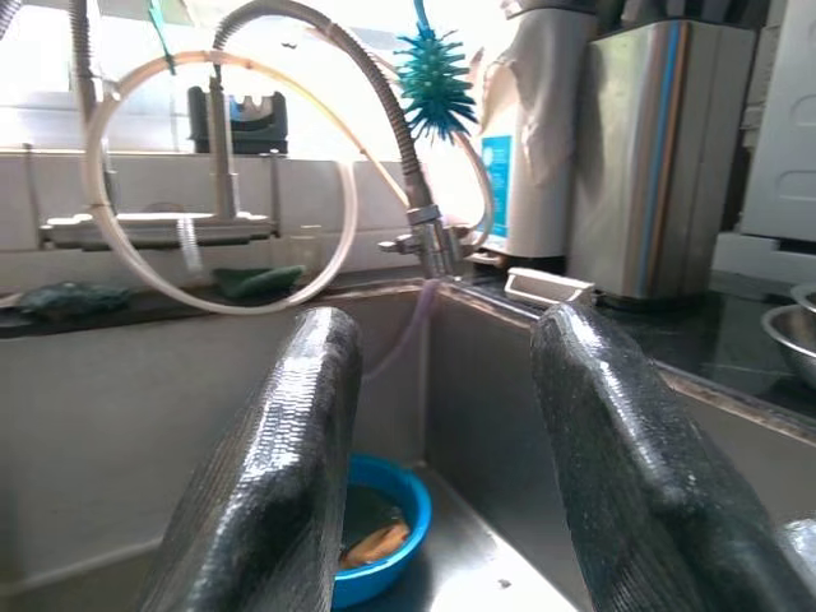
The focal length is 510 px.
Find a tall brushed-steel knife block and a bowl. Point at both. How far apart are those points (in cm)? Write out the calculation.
Tall brushed-steel knife block: pixel (664, 83), depth ~ 40.0 cm
Bowl: pixel (358, 585), depth ~ 39.1 cm
Offset in the image plane ~ 46.4 cm
Depth offset = 40.0 - 39.1 = 0.9 cm
Straight-line distance = sqrt(offset in the image plane**2 + depth offset**2) = sqrt(46.4**2 + 0.9**2) = 46.4 cm
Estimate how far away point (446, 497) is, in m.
0.534
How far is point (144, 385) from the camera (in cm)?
43.5
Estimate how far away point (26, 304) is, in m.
0.391
